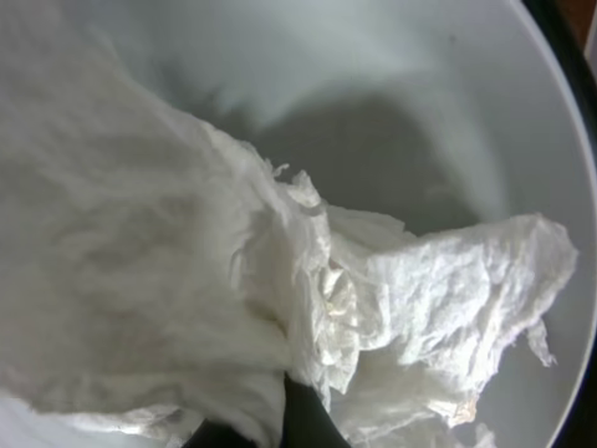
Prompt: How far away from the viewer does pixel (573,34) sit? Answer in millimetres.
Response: Roughly 93 millimetres.

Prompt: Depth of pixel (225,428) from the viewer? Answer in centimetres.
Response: It's roughly 5.9 centimetres from the lens.

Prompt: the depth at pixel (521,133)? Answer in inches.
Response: The depth is 3.9 inches.

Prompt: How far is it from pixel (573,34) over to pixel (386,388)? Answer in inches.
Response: Straight line: 3.7 inches.

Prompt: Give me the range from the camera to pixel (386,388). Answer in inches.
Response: 4.2 inches from the camera.

